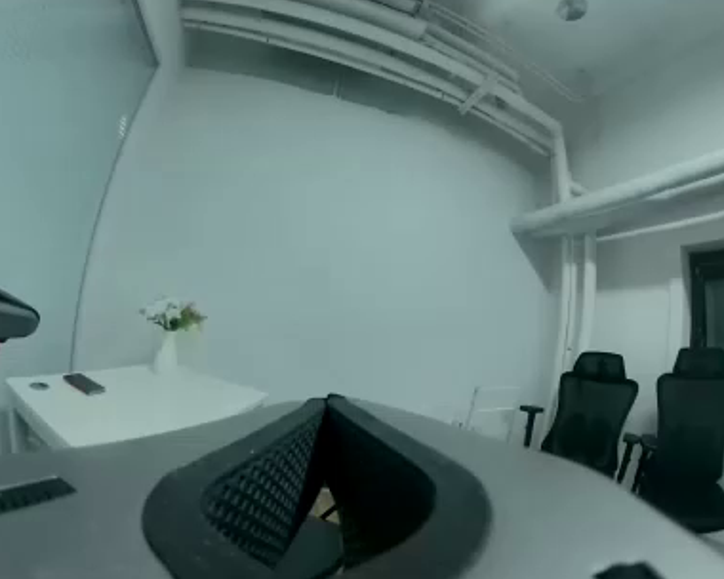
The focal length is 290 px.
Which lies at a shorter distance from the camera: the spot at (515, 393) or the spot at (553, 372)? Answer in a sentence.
In the comparison between the spot at (515, 393) and the spot at (553, 372), the closer to the camera is the spot at (515, 393).
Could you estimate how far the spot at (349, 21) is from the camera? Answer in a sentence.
Relative to the camera, the spot at (349, 21) sits at a depth of 4.2 feet.
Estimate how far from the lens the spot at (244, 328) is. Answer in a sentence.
The z-distance from the camera to the spot at (244, 328) is 5.2 feet.
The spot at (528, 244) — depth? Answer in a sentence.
The camera sees the spot at (528, 244) at a depth of 7.8 feet.
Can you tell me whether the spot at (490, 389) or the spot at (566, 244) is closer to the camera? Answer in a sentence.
For the spot at (490, 389) versus the spot at (566, 244), closer to the camera is the spot at (490, 389).
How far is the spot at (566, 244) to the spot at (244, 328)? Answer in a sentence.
The segment joining the spot at (566, 244) and the spot at (244, 328) has a length of 8.2 feet.
